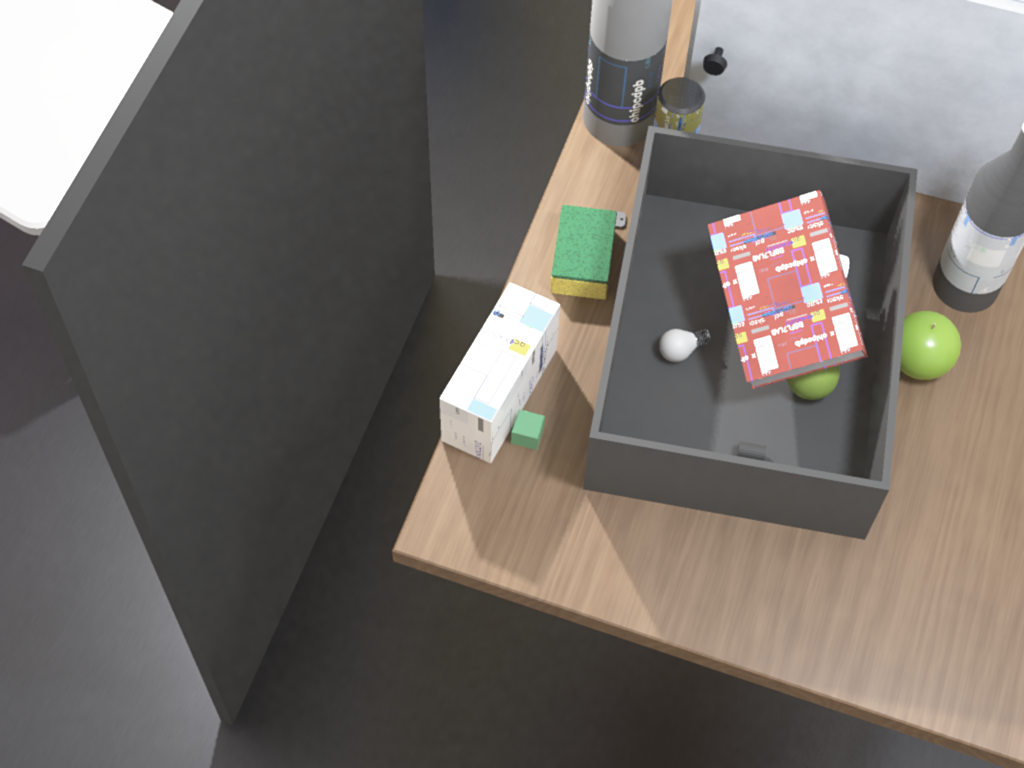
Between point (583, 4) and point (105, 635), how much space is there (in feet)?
4.984

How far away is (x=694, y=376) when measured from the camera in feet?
6.017

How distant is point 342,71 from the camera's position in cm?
206.9

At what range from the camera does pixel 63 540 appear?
8.763 feet

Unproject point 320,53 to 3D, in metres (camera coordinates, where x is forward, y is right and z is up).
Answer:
(1.967, -0.227, 0.391)

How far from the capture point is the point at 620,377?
183.2cm

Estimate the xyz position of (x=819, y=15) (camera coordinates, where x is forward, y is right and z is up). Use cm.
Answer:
(176.7, 32.7, 39.2)

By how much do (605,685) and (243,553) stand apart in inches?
24.60

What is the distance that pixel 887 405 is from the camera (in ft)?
5.567

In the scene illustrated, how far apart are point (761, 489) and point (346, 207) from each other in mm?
828

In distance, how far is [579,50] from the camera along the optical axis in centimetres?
318.8

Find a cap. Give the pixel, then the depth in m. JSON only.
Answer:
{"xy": [751, 451], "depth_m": 1.767}

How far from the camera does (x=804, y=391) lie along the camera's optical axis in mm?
1787

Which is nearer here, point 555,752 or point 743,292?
point 743,292

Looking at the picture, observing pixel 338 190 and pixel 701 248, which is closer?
pixel 701 248

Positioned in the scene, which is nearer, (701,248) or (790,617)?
(790,617)

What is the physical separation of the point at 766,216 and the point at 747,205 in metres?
0.172

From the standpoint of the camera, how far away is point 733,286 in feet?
5.780

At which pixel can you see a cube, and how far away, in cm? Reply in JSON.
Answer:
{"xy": [527, 429], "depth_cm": 176.9}
